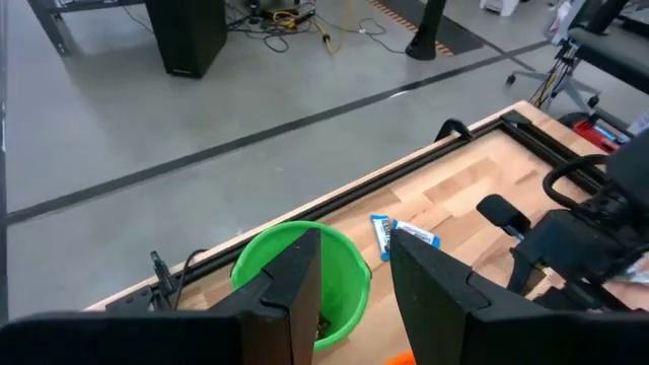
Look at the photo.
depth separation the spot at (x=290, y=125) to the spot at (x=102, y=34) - 1.5 ft.
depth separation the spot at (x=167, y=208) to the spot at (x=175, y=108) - 1.6 ft.
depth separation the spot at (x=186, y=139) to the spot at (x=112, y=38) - 1.9 ft.
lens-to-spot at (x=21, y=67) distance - 7.2 ft.
